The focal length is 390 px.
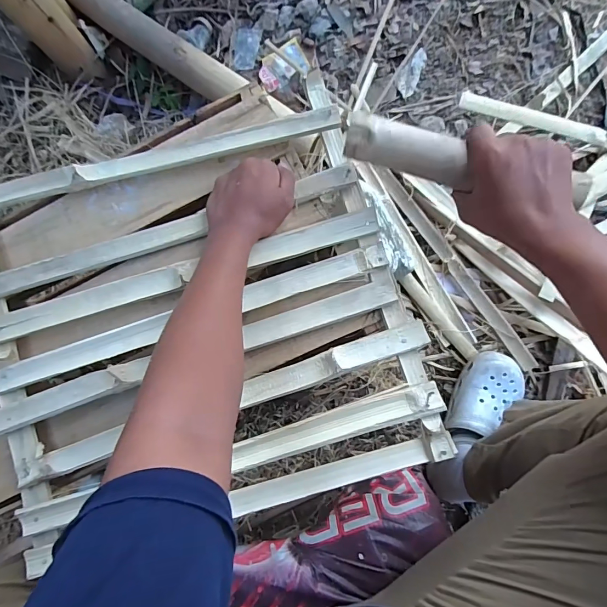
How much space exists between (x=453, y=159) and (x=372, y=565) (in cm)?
49.4

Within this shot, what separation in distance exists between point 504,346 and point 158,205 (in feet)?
2.127

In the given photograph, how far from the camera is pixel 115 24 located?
0.890 metres

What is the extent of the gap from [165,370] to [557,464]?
380 mm

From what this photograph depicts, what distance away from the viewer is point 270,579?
18.93 inches

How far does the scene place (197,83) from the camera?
2.866 feet

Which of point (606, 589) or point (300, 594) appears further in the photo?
point (300, 594)

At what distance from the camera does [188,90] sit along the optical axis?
0.920 metres

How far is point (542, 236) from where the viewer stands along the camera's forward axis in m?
0.373

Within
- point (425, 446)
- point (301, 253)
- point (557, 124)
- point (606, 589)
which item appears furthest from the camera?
point (557, 124)

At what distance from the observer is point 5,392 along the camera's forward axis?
0.454 metres

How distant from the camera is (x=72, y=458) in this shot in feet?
1.420

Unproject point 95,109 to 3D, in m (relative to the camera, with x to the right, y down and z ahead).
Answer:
(-0.490, -0.452, 0.917)

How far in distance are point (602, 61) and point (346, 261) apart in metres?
0.775

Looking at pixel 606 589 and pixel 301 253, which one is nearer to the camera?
pixel 606 589

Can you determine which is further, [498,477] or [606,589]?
[498,477]

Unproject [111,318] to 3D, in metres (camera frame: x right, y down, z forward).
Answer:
(-0.242, 0.020, 0.474)

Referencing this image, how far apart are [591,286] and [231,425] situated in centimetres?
32.5

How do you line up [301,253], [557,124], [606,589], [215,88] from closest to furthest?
[606,589] < [301,253] < [557,124] < [215,88]

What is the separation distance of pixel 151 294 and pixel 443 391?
0.574m

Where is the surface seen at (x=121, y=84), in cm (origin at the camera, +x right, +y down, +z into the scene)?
(-42.3, -50.4, 91.1)

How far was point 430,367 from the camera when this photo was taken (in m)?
0.776

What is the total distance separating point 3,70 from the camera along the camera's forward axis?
0.922 m
